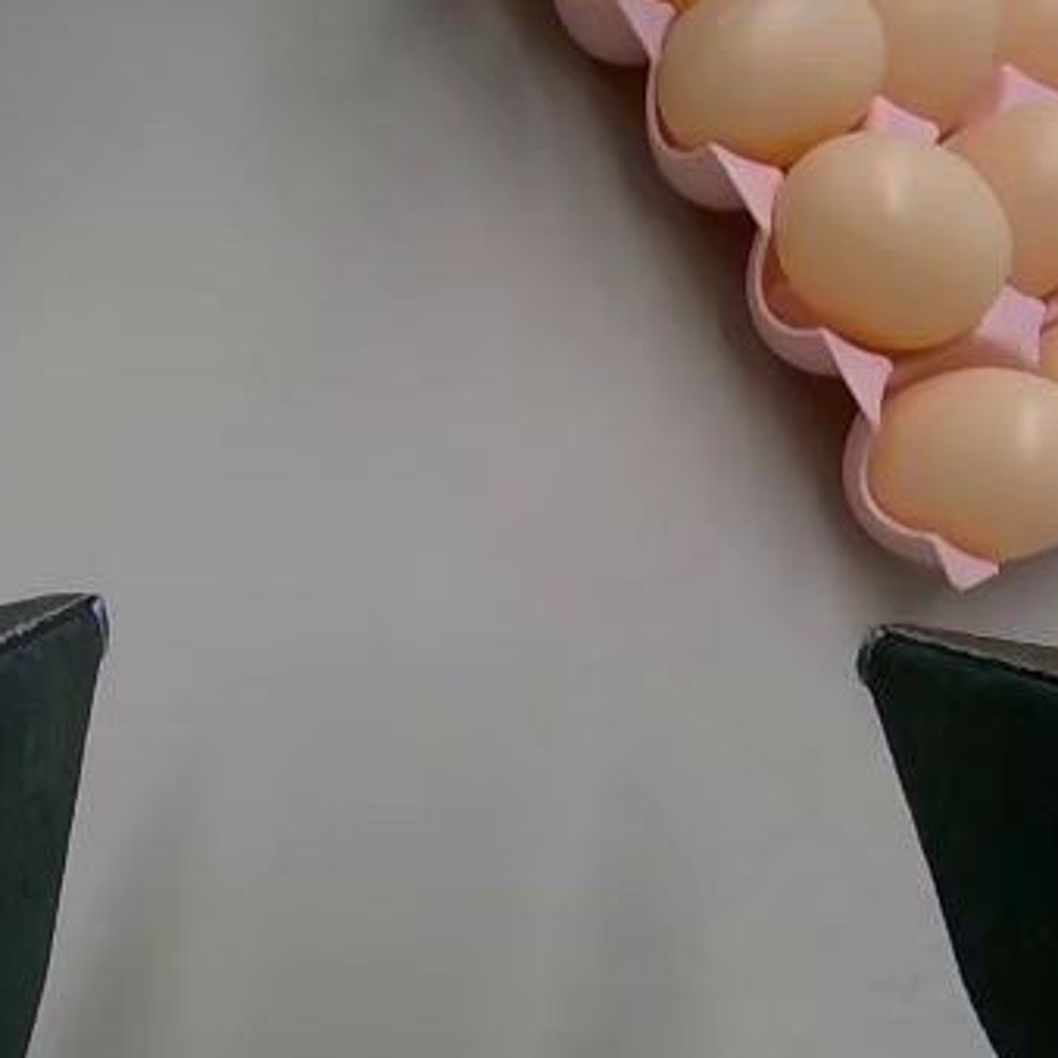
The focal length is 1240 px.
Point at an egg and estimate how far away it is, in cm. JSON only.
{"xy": [990, 457], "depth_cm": 23.2}
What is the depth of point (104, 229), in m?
0.24
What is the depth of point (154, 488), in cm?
22.3
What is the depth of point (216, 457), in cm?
22.8
